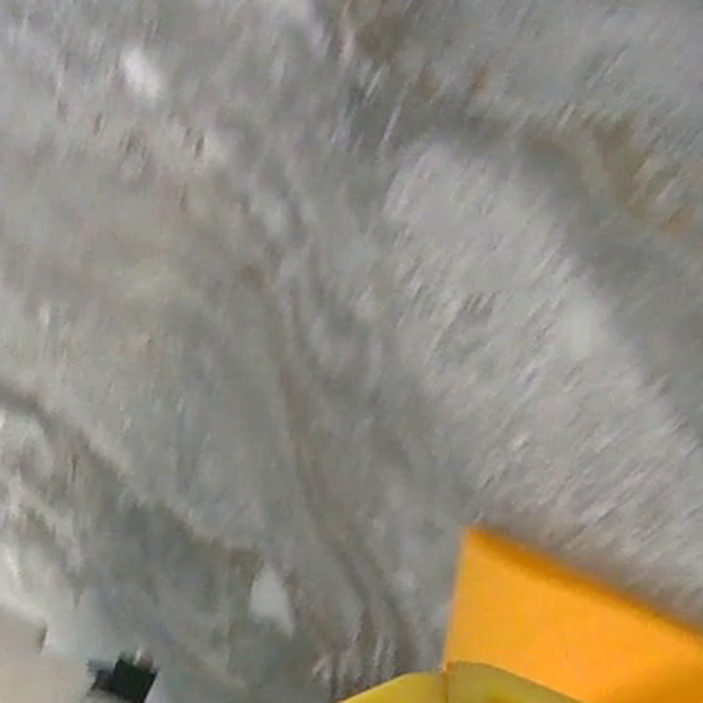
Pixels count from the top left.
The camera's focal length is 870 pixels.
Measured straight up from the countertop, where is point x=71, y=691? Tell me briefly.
Its height is 75 millimeters.
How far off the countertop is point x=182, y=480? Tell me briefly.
Its height is 0 millimeters.
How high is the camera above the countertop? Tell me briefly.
The camera is at 140 millimeters.
